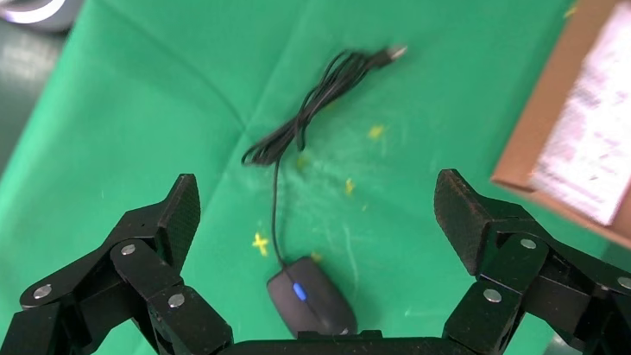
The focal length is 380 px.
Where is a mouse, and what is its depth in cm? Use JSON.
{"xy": [312, 305], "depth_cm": 33.6}
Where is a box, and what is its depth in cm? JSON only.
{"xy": [611, 206], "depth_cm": 41.4}
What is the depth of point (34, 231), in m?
0.30
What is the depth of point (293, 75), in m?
0.32
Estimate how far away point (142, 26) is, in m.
0.29
